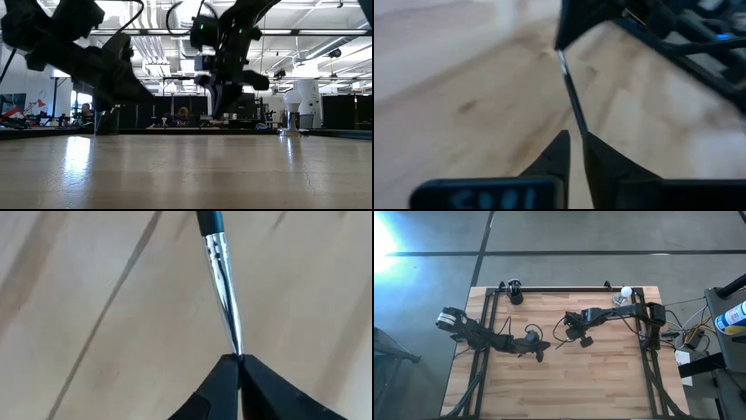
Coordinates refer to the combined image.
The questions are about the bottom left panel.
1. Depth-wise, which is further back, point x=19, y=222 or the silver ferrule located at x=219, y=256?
Point x=19, y=222
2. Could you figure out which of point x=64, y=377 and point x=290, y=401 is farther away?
Point x=64, y=377
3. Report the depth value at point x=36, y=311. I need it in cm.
Roughly 14.5 centimeters
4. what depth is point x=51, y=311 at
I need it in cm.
Roughly 14.5 centimeters
